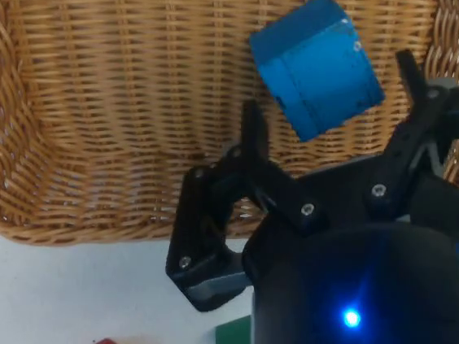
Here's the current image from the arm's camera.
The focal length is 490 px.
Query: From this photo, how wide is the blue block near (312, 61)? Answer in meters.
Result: 0.048 meters
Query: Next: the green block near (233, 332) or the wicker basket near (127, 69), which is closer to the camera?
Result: The wicker basket
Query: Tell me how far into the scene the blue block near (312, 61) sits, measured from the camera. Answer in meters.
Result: 0.240 meters
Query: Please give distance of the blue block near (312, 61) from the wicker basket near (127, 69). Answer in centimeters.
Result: 11.4 centimeters
